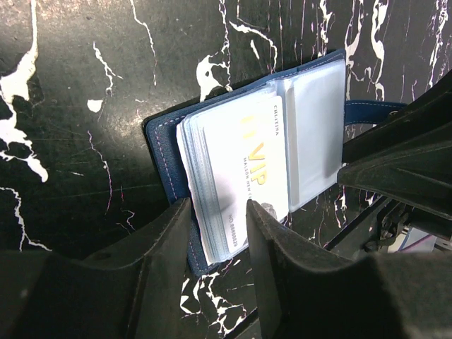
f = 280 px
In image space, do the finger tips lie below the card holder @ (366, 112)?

yes

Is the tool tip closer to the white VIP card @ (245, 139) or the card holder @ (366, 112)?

the white VIP card

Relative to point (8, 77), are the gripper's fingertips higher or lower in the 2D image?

lower

